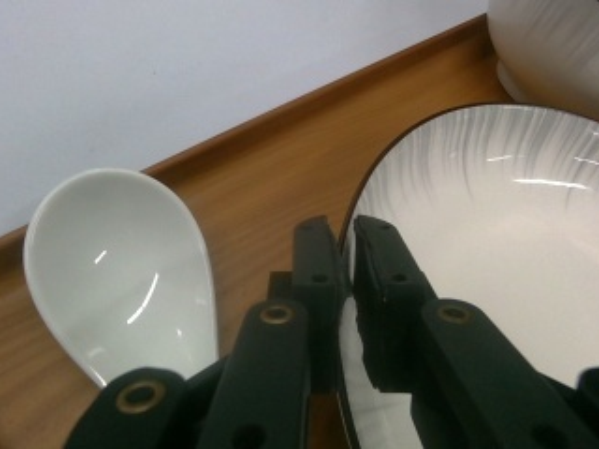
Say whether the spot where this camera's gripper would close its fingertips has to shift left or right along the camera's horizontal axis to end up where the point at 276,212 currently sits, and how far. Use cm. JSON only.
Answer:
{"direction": "left", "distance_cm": 1.9}

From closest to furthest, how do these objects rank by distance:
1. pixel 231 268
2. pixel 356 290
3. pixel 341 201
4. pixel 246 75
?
1. pixel 356 290
2. pixel 231 268
3. pixel 341 201
4. pixel 246 75

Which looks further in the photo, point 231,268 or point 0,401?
point 231,268

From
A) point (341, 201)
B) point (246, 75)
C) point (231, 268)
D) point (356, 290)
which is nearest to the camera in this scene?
point (356, 290)

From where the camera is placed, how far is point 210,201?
0.452ft

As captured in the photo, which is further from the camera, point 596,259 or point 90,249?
point 596,259

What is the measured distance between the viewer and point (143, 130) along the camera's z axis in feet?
0.494

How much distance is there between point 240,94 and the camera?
0.564 ft

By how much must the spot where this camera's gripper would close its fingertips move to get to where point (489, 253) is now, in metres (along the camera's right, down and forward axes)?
(0.057, 0.003, 0.030)

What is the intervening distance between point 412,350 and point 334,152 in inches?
4.08

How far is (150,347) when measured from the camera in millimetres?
103

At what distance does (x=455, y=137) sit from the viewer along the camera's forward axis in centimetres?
14.1

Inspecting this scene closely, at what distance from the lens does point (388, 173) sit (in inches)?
4.53

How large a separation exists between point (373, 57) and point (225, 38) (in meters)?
0.075

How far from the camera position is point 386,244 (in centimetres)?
8.7

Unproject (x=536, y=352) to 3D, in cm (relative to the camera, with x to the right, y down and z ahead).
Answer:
(7.3, 4.0, 12.4)

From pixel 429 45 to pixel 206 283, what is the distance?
6.44 inches

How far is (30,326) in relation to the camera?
0.351ft

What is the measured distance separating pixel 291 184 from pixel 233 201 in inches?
0.90

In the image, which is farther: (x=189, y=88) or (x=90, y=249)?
(x=189, y=88)

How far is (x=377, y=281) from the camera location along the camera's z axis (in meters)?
0.077

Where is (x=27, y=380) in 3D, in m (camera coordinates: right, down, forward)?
(-0.068, 0.039, 0.101)

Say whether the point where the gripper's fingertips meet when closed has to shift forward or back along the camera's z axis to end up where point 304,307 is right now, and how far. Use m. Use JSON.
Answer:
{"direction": "back", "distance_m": 0.042}

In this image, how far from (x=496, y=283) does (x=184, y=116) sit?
13.0 cm

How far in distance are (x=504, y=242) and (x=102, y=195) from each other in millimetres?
136

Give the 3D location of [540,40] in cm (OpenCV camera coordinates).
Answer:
(9.7, -7.4, 16.1)

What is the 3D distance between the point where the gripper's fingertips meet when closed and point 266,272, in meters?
0.028
